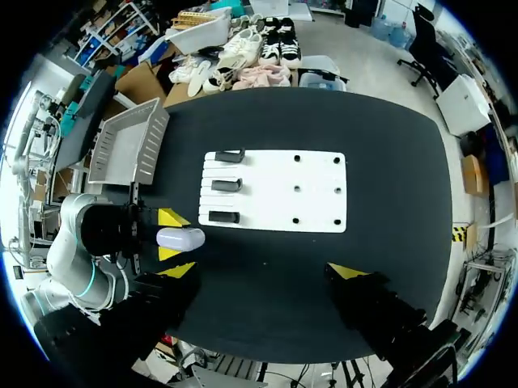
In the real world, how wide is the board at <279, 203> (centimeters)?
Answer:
16.1 cm
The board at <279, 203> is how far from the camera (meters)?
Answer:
0.324 m
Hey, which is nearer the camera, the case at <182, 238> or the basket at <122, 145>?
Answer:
The case
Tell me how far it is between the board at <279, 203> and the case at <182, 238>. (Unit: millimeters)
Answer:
204 mm
